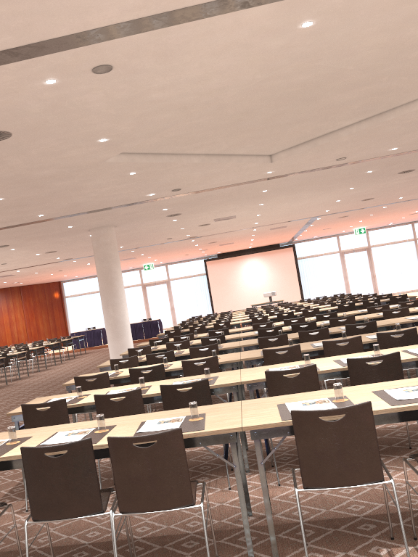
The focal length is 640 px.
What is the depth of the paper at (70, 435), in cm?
447.4
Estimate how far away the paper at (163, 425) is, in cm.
437.0
